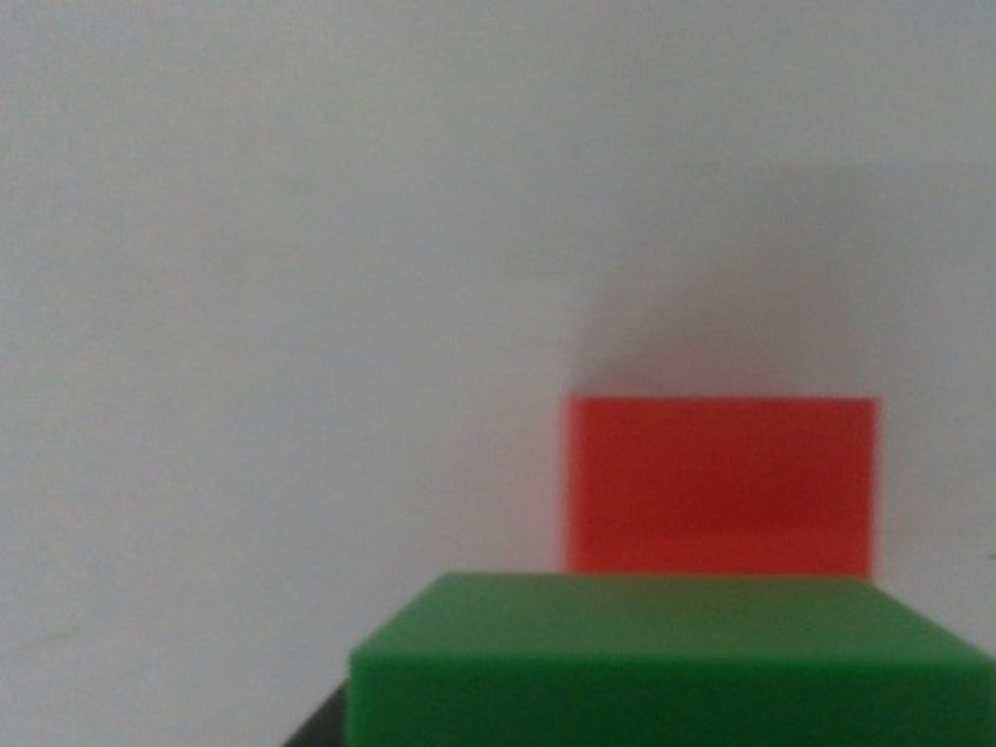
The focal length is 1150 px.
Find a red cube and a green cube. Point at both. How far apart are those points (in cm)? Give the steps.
Red cube: at (725, 484), depth: about 19.3 cm
Green cube: at (674, 745), depth: about 9.8 cm
Difference in the image plane: about 2.4 cm
Depth difference = 19.3 - 9.8 = 9.5 cm
Total distance = sqrt(difference in the image plane^2 + depth difference^2) = sqrt(2.4^2 + 9.5^2) = 9.8 cm
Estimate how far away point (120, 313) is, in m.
0.22
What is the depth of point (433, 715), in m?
0.10
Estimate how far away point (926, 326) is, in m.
0.24
